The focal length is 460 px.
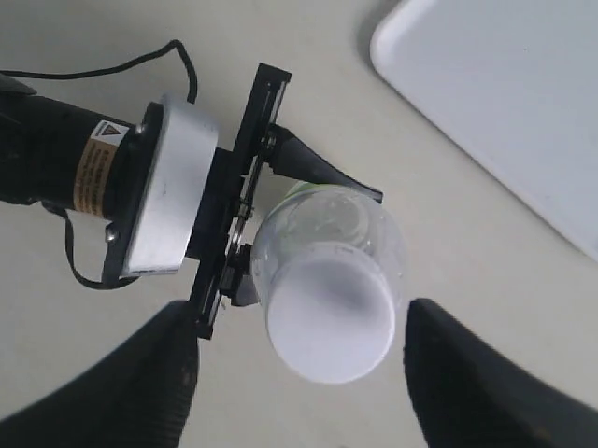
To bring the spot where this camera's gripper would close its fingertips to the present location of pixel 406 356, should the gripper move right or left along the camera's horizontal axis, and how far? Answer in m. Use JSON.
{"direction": "right", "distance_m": 0.026}

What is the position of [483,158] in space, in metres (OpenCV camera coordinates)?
(0.142, -0.036, 0.355)

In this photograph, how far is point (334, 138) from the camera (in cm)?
37.0

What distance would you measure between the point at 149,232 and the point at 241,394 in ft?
0.735

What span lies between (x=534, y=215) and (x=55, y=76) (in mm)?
406

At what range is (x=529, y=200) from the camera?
1.152 feet

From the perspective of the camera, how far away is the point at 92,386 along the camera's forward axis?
7.7 cm

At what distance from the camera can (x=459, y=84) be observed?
1.195 ft

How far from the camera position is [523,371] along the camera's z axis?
0.084 metres

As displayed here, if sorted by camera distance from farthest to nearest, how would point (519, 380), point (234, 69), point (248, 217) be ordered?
point (234, 69) > point (248, 217) > point (519, 380)

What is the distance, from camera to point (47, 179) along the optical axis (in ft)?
0.795

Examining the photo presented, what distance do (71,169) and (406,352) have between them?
0.654 ft

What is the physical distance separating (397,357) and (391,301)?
24.0 centimetres

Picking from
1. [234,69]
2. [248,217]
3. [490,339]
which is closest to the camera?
[248,217]

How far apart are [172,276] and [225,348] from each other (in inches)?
2.83

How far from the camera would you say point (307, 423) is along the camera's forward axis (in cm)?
35.6

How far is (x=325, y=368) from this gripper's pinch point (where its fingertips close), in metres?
0.026

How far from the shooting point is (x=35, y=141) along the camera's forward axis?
0.786 ft

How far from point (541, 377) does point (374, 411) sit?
126 millimetres

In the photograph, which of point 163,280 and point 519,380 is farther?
point 163,280

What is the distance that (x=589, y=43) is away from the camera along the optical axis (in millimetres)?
361

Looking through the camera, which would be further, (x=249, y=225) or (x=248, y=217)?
(x=249, y=225)

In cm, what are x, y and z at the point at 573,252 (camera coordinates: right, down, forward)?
(20.5, 3.5, 34.7)

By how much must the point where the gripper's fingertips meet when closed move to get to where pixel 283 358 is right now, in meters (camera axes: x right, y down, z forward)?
(-0.006, 0.013, 0.021)

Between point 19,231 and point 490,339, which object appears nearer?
point 490,339

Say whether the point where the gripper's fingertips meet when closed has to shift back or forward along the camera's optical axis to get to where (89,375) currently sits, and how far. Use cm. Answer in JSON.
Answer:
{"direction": "back", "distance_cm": 3.8}

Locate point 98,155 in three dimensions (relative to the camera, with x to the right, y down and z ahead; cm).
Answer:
(-10.4, -2.6, 24.3)
